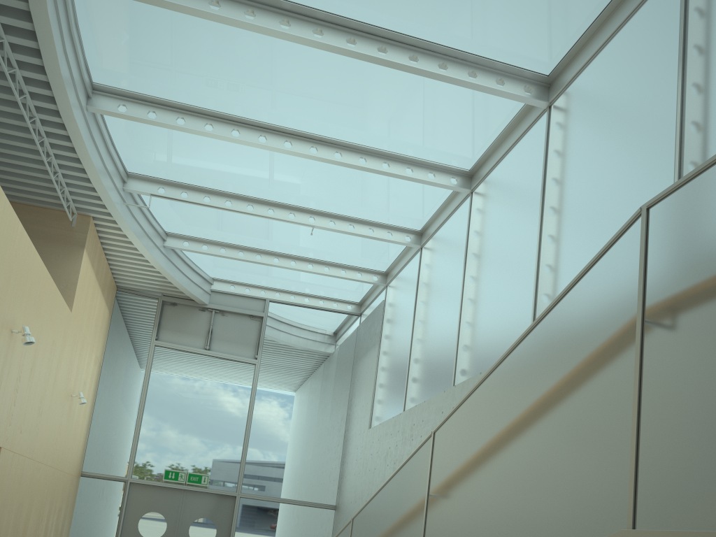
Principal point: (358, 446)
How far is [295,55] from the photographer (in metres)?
5.73

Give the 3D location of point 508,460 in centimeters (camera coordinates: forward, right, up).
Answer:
(242, 61, -6)

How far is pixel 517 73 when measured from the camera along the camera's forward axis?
227 inches

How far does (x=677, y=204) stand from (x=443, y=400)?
5.55 metres

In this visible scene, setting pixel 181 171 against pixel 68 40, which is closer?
pixel 68 40

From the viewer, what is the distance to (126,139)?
23.8ft

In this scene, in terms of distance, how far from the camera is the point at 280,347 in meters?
11.9

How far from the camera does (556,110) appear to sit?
5.73 metres

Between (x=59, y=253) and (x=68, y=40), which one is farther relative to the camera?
(x=59, y=253)

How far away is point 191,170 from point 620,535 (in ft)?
25.8

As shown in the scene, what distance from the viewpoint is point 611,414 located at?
6.07ft

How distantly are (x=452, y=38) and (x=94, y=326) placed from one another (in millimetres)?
6928

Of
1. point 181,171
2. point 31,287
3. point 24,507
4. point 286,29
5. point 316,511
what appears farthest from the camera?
point 316,511

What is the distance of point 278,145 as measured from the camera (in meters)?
6.88

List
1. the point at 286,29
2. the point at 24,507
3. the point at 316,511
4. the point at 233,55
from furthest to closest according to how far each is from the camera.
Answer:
1. the point at 316,511
2. the point at 24,507
3. the point at 233,55
4. the point at 286,29

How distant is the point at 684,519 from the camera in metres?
1.51

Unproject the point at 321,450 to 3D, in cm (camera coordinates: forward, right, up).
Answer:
(1184, -73, -9)

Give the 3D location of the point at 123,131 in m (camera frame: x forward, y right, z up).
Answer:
(7.10, -2.80, 3.76)

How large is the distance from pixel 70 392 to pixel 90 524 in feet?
9.43

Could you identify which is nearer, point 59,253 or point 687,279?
point 687,279

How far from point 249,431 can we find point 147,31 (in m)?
6.92

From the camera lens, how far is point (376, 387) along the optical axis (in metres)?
10.4

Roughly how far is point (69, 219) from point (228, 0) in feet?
13.4
